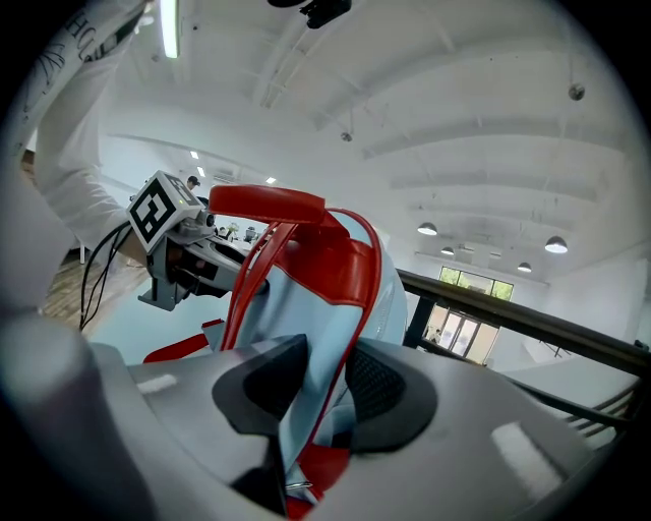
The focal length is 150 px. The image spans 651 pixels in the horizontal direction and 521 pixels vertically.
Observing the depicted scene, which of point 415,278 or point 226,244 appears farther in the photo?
point 415,278

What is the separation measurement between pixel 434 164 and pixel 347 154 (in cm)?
233.6

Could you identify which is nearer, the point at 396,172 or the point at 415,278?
the point at 415,278

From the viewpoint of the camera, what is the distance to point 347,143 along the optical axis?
3.338 meters

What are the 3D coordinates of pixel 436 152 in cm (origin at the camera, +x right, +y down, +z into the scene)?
(258.1, -252.3, 267.1)

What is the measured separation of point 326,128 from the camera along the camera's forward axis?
9.531 ft

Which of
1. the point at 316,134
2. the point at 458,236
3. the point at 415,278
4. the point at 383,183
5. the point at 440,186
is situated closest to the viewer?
the point at 415,278

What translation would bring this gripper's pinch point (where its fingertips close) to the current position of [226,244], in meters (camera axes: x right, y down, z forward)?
(-0.159, -0.080, 0.126)

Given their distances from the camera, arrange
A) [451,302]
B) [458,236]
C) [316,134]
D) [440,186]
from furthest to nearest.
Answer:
1. [458,236]
2. [440,186]
3. [316,134]
4. [451,302]

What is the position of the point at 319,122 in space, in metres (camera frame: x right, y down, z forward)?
(-0.123, -3.073, 2.750)

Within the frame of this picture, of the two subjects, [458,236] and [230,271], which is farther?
[458,236]

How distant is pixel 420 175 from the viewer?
12.253 feet

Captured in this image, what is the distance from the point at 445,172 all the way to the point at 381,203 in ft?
8.094

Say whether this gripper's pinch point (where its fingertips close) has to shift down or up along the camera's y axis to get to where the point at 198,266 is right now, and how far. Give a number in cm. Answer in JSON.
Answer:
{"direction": "up", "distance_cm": 4.7}

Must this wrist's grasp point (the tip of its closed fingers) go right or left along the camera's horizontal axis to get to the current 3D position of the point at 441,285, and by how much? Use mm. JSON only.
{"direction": "right", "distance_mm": 419}

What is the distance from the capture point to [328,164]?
4071 mm

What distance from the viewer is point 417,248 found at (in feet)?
23.736

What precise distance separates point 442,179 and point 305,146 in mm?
3917

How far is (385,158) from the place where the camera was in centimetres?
357.0

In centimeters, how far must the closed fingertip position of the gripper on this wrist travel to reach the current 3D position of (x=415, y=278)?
56.6

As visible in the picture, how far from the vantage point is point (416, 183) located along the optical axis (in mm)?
4153

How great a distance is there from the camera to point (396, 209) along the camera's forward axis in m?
5.705

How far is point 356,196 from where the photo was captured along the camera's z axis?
4.986 metres

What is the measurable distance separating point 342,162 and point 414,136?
210.2 cm

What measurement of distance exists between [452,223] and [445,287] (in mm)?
6821

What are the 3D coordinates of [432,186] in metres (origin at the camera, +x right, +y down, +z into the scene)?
(3.245, -2.245, 3.853)

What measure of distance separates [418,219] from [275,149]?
6058 mm
